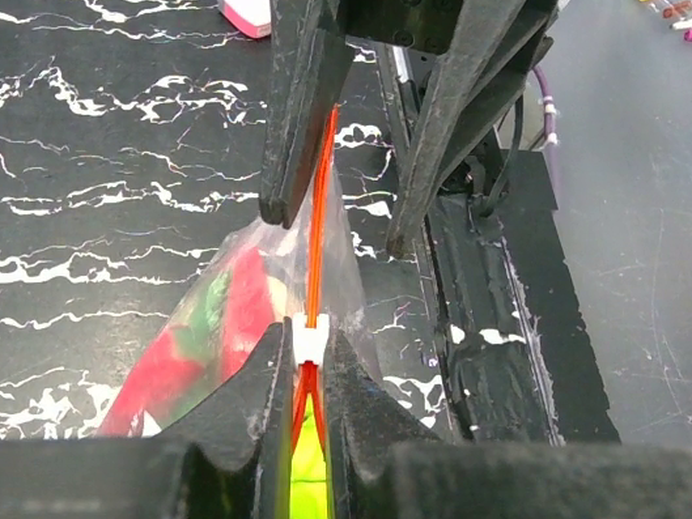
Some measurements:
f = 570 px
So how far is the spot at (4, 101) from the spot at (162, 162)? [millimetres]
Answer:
About 138 mm
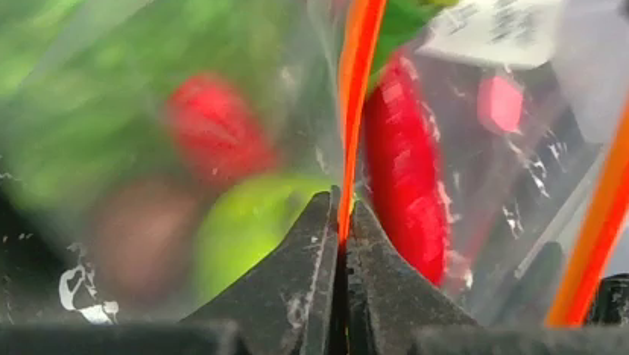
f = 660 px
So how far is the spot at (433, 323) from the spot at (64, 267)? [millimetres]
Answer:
About 303 mm
